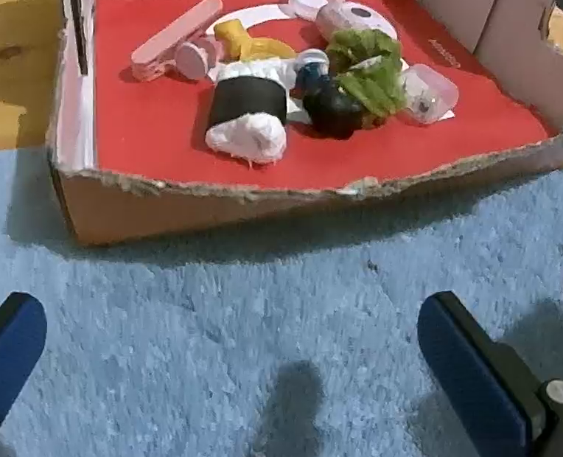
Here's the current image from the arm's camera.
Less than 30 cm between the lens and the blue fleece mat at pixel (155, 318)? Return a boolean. true
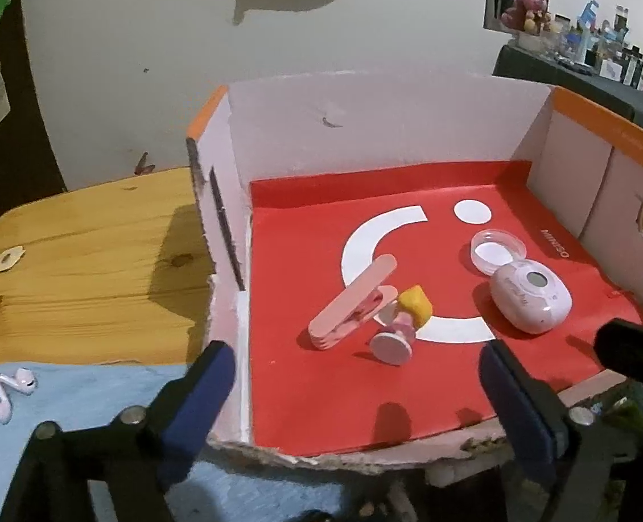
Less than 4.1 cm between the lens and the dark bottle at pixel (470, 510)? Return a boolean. false
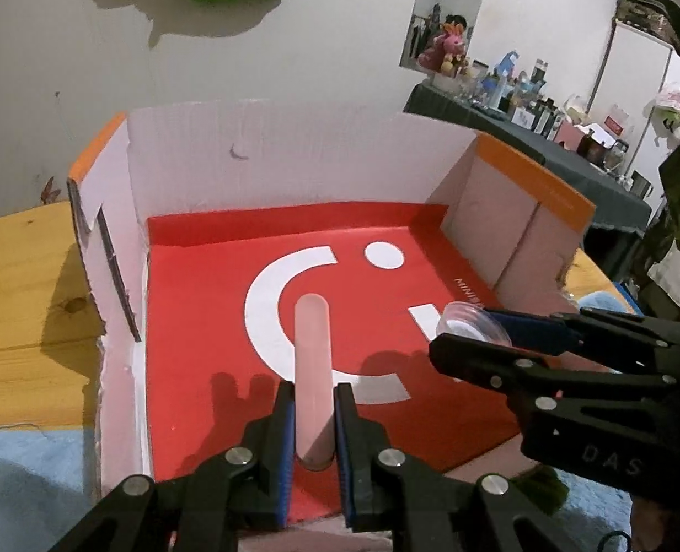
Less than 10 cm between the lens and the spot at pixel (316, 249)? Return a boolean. false
